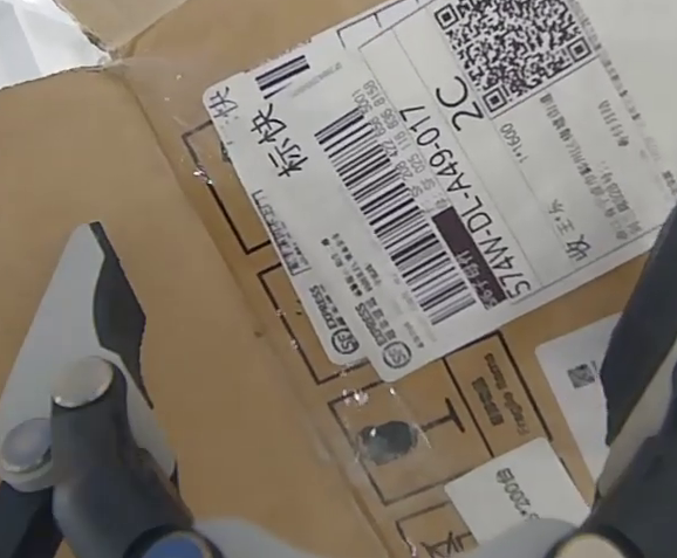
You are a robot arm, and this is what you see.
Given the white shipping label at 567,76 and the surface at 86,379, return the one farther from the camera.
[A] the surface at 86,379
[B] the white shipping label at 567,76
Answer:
[B]
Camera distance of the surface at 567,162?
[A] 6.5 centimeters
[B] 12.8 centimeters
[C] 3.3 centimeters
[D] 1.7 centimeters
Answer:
[B]
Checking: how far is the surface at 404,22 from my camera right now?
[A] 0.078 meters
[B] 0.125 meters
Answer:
[B]
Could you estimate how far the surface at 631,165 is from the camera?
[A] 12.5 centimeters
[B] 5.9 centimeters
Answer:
[A]
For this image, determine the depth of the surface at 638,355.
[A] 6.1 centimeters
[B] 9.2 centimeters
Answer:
[B]
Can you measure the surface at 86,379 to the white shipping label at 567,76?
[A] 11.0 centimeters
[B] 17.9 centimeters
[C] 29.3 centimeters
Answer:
[A]
